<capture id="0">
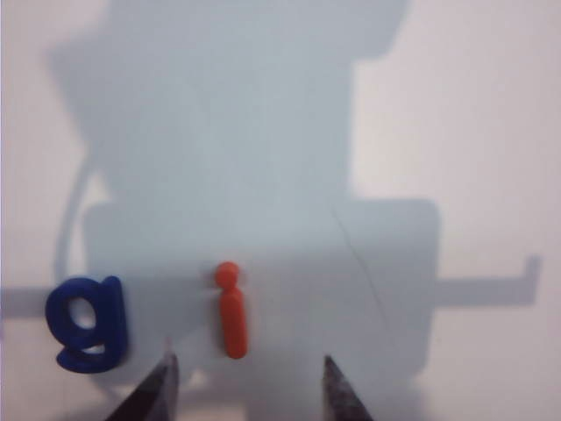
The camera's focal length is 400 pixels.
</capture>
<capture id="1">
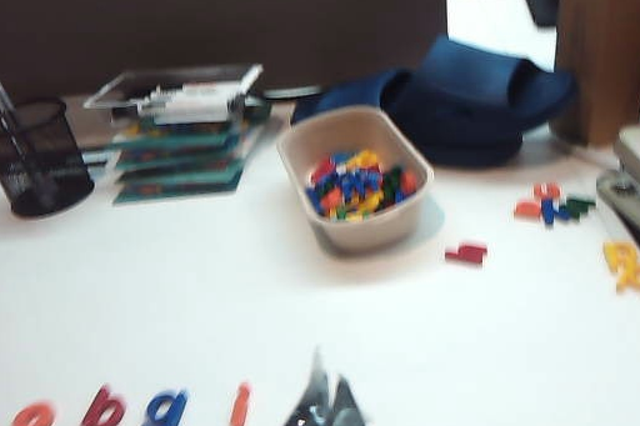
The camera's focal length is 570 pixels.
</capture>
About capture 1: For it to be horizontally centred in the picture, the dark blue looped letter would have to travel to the right.
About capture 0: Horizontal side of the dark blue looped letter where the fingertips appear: right
